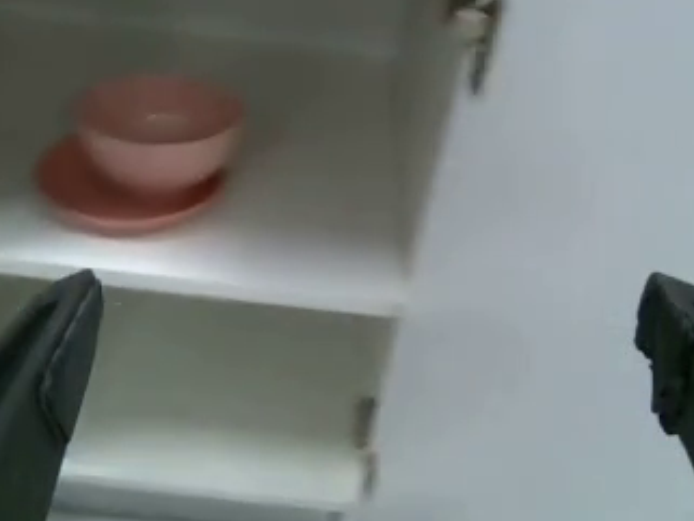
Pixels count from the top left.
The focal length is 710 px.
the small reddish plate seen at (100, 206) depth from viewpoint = 57.7 centimeters
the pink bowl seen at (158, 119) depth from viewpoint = 63.9 centimeters
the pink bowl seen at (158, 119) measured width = 12.8 centimeters
